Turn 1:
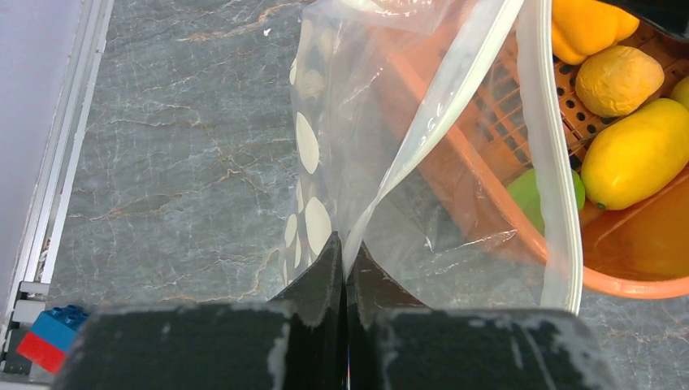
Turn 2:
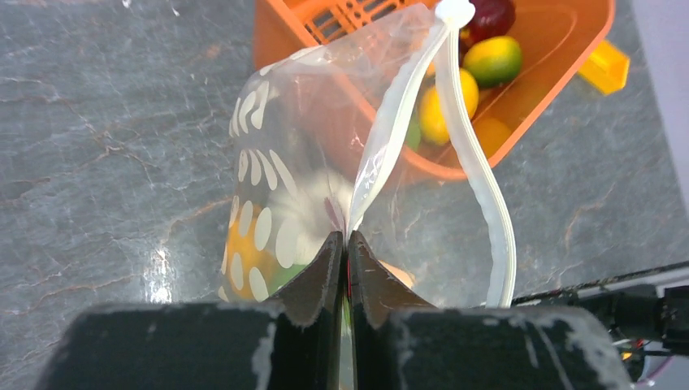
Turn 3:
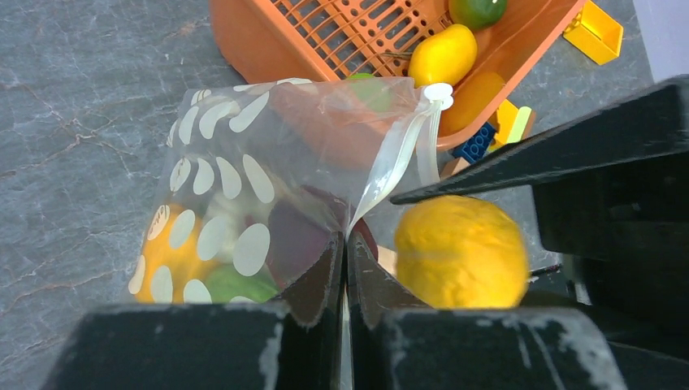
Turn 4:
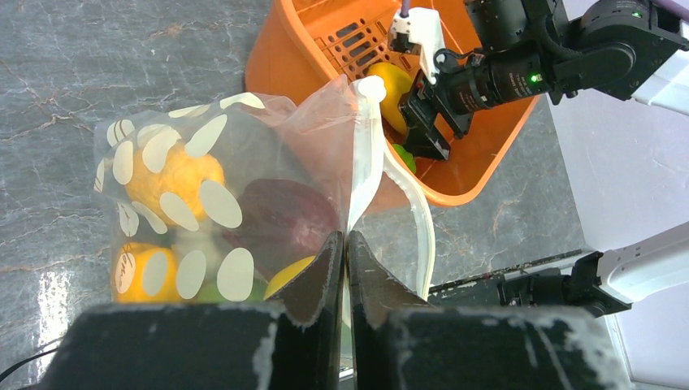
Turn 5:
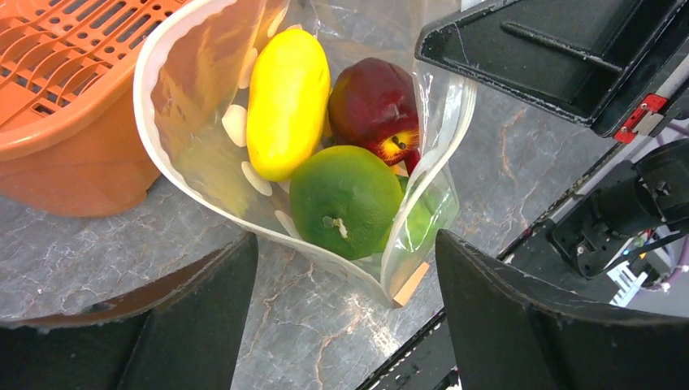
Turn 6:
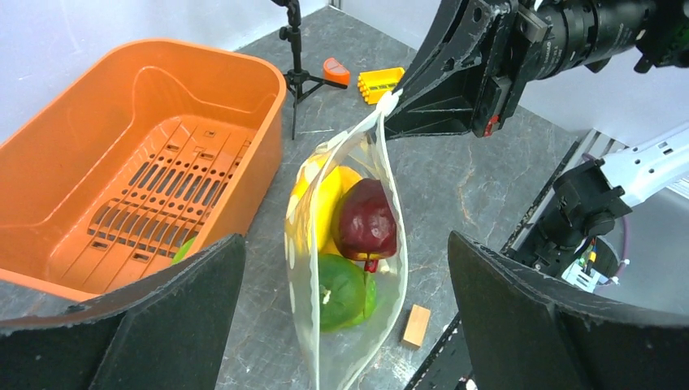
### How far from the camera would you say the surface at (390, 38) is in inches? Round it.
34

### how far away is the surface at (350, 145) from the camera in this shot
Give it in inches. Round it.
10

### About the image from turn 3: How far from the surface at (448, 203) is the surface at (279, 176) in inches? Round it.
3

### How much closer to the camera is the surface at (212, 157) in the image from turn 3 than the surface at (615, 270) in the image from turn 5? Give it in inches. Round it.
8

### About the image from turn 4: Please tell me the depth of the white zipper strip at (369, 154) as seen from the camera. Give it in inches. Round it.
6

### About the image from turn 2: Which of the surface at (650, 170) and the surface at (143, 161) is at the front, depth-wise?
surface at (143, 161)

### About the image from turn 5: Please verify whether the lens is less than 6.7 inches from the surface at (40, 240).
no

